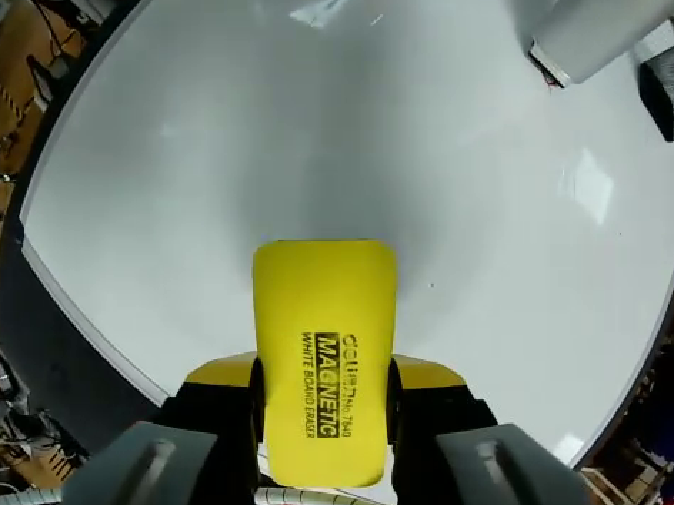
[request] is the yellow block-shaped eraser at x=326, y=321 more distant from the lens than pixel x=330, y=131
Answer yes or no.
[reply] no
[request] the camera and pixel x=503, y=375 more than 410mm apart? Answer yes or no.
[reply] no
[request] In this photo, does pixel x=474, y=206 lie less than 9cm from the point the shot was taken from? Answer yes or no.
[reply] no
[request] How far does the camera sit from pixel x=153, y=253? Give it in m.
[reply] ~0.159m
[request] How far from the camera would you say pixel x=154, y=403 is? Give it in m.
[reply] ~0.167m
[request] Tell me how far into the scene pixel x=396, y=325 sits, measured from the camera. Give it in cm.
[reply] ~16.4cm
